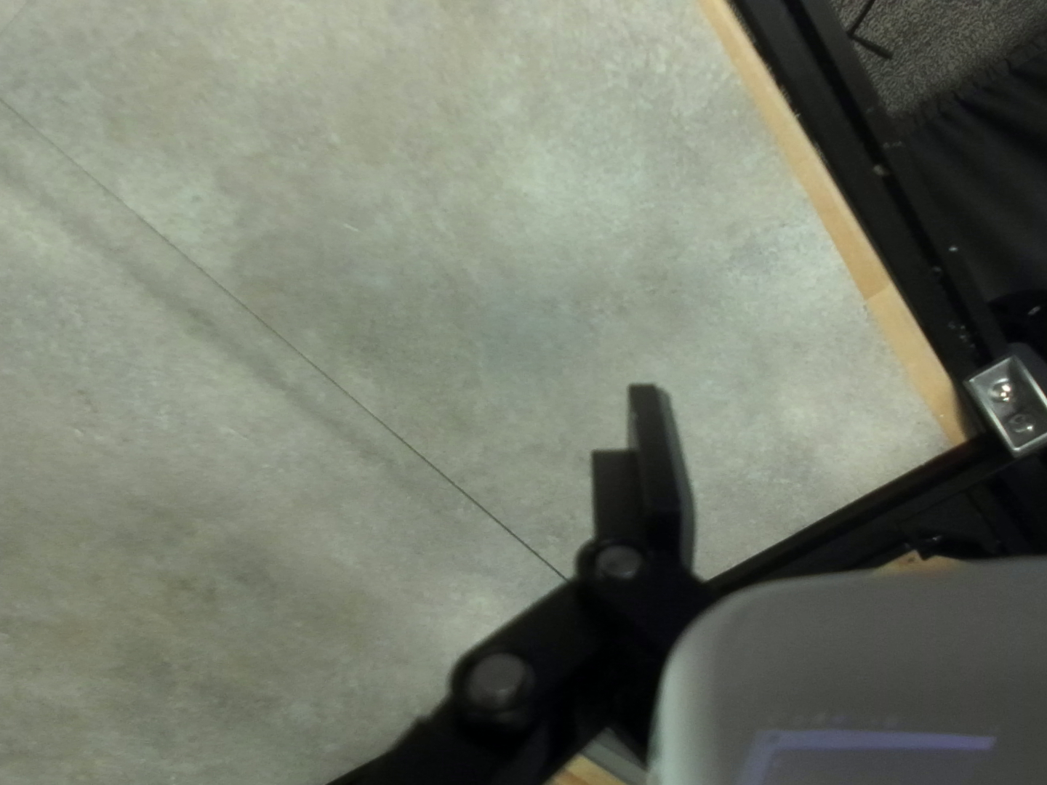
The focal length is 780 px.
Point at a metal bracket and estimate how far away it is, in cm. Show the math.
Location: (1003, 385)
Edge pixels: (988, 366), (1040, 446)
Span in the image = √((1040 - 988)² + (446 - 366)²) = 95 px
Physical span ≈ 3.4 cm
Distance = focal length × physical span / span in the image = 780 × 3.4 / 95 = 27.9 cm
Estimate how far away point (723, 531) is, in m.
0.321
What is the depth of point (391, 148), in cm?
22.7
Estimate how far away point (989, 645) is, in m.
0.073
